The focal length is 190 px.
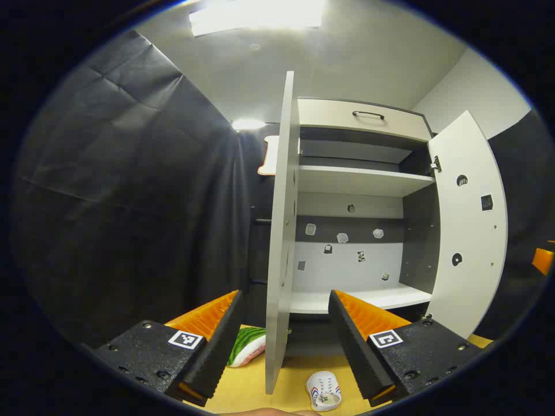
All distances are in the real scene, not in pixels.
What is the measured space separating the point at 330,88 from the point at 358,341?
231.2cm

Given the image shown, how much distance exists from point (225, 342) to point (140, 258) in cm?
53.4

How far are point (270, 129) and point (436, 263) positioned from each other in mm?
1188

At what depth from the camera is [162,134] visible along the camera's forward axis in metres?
0.532

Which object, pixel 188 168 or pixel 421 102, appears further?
pixel 421 102

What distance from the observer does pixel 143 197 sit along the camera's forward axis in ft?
1.550

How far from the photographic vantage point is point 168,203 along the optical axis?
0.589 metres

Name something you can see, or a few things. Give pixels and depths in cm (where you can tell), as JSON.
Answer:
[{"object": "white two-door shoe cabinet", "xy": [362, 230], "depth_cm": 71.2}, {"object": "floor", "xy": [245, 387]}]

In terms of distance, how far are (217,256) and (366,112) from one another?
95.0cm

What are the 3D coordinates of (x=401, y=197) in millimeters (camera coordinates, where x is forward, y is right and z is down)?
(703, 562, -55)

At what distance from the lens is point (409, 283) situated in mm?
544

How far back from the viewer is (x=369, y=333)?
0.244 feet

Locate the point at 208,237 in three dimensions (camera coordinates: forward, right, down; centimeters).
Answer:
(84.6, -33.8, 16.0)

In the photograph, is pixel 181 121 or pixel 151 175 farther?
pixel 181 121

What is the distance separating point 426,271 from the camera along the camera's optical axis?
0.438 m

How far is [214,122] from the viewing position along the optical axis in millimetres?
881

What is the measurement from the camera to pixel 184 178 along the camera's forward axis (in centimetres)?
67.8

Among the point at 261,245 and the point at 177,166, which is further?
the point at 261,245
